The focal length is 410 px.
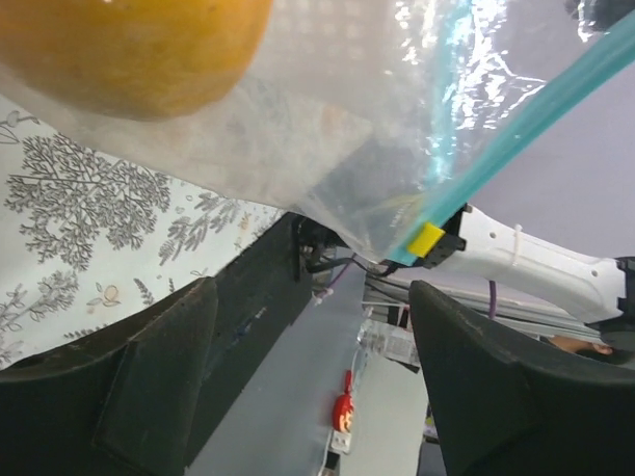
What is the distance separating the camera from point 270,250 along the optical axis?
0.36 m

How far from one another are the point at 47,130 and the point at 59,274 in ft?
0.19

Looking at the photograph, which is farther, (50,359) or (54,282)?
(54,282)

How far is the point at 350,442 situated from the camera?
75.3 centimetres

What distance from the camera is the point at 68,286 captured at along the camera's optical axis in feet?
0.56

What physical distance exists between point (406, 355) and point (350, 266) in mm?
253

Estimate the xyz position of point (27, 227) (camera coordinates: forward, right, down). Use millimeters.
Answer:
(150, -109, -4)

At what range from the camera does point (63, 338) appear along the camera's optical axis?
172 mm

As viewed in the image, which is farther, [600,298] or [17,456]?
[600,298]

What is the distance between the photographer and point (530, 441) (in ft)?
0.22

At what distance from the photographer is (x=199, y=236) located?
255 mm

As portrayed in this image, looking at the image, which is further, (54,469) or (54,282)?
(54,282)

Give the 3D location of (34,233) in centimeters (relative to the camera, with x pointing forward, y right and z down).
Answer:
(15.3, -10.8, -0.2)

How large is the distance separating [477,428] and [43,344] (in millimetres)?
165

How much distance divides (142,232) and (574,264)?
43.6 centimetres

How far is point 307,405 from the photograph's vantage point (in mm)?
555

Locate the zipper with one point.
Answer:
[531, 112]

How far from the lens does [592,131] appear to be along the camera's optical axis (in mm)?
614
